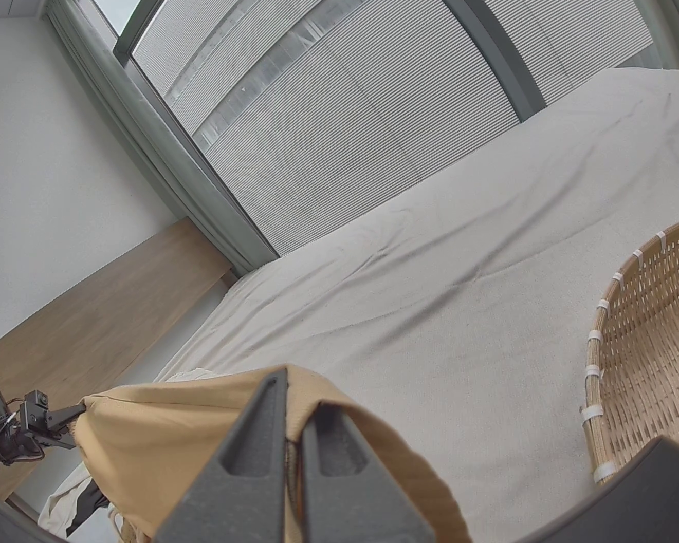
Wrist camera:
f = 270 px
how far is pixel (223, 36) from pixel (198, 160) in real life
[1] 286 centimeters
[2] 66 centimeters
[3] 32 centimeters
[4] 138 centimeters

[2] 66 centimeters

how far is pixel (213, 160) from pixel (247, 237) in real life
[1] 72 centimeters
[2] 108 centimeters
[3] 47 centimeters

[3] 47 centimeters

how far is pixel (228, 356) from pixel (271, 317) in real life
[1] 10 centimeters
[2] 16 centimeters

[2] 16 centimeters

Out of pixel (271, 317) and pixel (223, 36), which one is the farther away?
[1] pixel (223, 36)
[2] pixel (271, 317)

[1] pixel (223, 36)

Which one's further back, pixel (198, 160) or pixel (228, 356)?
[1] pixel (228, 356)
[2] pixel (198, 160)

[2] pixel (198, 160)

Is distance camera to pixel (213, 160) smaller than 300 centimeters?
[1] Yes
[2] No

[1] Yes

